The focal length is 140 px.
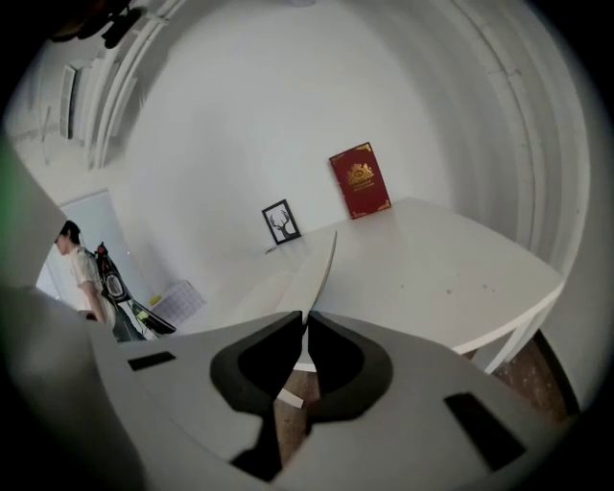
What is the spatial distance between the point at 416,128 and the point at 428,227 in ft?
1.592

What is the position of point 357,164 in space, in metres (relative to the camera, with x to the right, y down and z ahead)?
(0.192, -0.311, 0.508)

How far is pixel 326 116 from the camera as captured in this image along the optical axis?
0.491m

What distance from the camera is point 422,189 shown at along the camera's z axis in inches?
19.94

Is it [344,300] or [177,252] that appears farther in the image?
[177,252]

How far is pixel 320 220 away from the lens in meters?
0.679

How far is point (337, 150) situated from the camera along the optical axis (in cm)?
54.2

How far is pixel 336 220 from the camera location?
0.660 m

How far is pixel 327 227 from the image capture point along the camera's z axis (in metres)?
0.648

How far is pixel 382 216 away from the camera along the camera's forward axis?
486 mm

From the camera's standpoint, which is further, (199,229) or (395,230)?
(199,229)

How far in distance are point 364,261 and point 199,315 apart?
1.594 ft

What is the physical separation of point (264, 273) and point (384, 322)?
15.55 inches

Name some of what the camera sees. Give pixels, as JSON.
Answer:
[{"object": "person", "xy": [77, 268]}]

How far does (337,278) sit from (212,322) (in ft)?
1.038

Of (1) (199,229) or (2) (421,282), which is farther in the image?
(1) (199,229)

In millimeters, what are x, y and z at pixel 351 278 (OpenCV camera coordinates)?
(80, 65, 258)

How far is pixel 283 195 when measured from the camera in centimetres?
67.5
